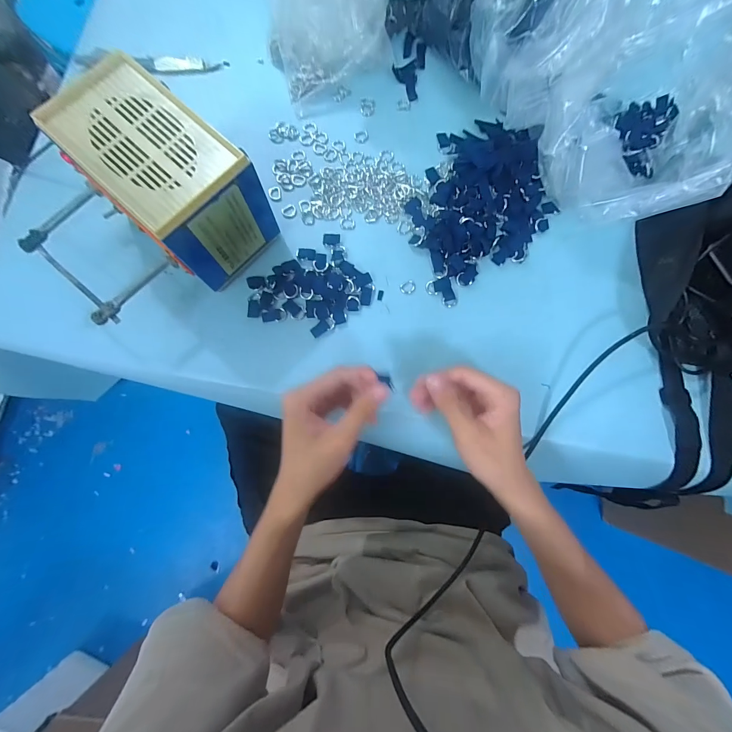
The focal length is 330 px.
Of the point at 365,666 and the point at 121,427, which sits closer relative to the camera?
the point at 365,666

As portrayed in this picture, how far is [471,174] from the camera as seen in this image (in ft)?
1.391

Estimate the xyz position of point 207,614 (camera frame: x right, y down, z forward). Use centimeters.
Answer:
(-15.7, 24.6, 32.8)

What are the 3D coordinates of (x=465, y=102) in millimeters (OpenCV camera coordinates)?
(135, -357, 449)

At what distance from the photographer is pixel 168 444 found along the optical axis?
1.136 m

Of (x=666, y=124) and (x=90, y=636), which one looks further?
(x=90, y=636)

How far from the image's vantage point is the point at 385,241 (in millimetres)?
418

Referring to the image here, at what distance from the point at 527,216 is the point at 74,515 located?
4.769 ft

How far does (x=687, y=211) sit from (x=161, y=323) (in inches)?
24.54

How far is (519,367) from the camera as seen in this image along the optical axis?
0.395m

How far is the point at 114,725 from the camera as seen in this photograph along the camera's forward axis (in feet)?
0.817

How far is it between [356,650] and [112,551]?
107.2cm

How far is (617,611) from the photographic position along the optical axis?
311 millimetres

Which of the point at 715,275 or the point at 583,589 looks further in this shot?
the point at 715,275

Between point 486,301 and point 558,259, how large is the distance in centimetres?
10.6

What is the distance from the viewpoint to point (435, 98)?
454mm

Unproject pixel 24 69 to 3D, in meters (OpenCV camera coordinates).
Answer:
(-1.162, -1.009, 1.129)

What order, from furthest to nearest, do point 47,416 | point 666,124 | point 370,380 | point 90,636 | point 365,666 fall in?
1. point 47,416
2. point 90,636
3. point 666,124
4. point 365,666
5. point 370,380

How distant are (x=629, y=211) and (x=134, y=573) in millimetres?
1483

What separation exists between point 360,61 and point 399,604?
2.310 feet

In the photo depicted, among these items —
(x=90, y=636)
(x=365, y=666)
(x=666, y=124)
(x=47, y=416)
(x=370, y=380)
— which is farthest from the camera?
(x=47, y=416)

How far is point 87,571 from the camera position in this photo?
3.399ft

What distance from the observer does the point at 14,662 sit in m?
1.026
